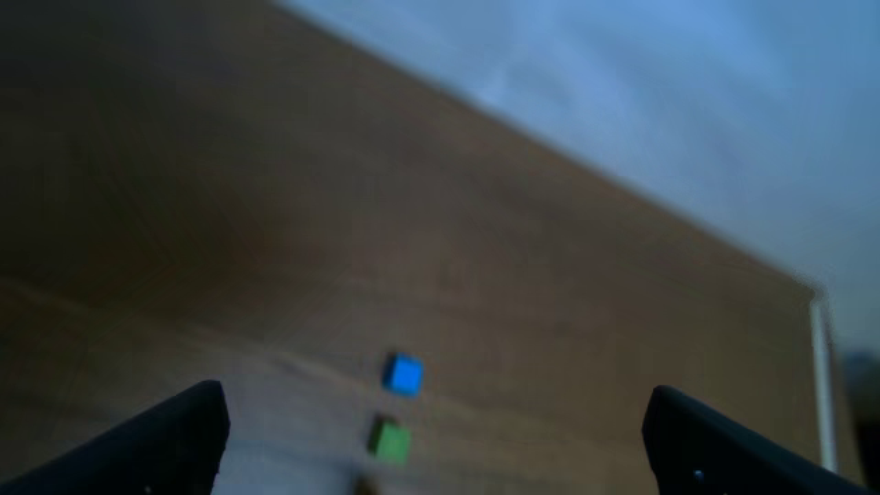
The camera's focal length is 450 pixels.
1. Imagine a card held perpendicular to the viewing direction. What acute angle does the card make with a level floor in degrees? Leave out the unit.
35
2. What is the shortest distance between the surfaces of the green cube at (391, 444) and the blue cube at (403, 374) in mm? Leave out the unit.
27
